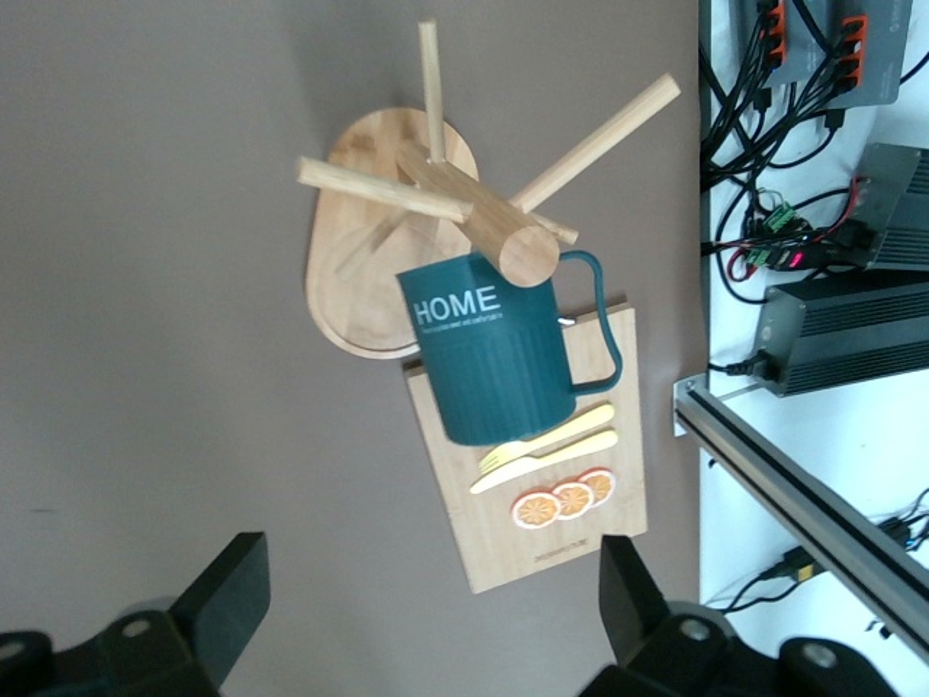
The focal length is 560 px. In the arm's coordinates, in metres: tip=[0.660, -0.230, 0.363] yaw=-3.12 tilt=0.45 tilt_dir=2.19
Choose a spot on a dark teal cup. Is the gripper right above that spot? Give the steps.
Dark teal cup: at (488, 333)
Spot straight below the gripper: (346, 260)
Gap right in the picture: about 0.053 m
Gap up in the picture: about 0.018 m, ignoring height (the point only appears below the landing spot because of the viewpoint)
Picture right, in the arm's axes = (cos(yaw), sin(yaw)) = (cos(-3.12), sin(-3.12)) = (-1.000, -0.022)
Picture up, in the arm's axes = (-sin(yaw), cos(yaw)) = (0.022, -1.000)
Move = gap right * picture right + gap up * picture up = 0.053 * (-1.000, -0.022) + 0.018 * (0.022, -1.000) = (-0.053, -0.019) m
Target = tip + move = (0.660, -0.230) + (-0.053, -0.019) = (0.607, -0.249) m
Distance to move = sqrt((-0.053)^2 + (-0.019)^2) = 0.056 m
Lined up (within 0.02 m)? 0.056 >= 0.02, so no
